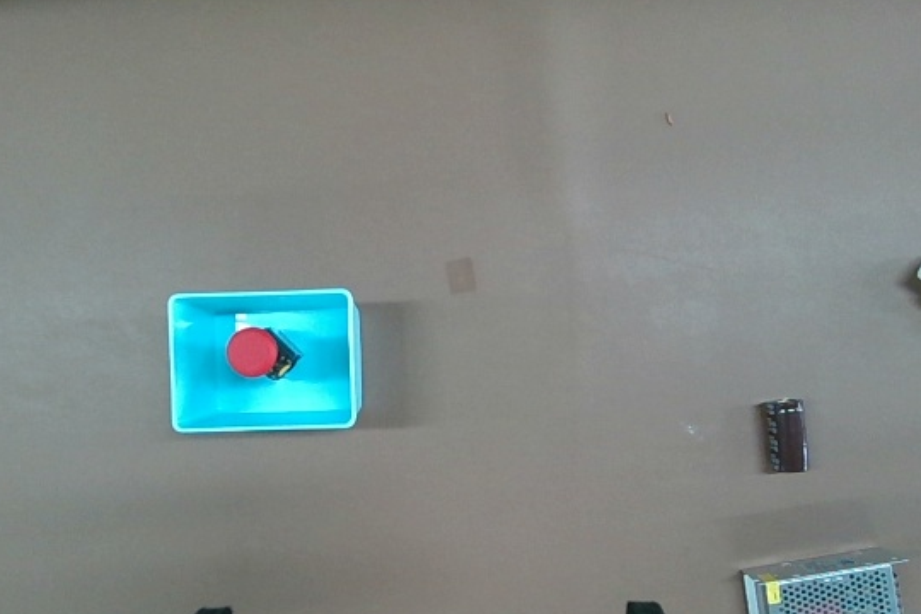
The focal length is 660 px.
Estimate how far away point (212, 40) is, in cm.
57.5
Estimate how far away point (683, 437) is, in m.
0.583
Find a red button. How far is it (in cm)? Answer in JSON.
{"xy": [253, 347], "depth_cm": 49.8}
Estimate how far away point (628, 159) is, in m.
0.580
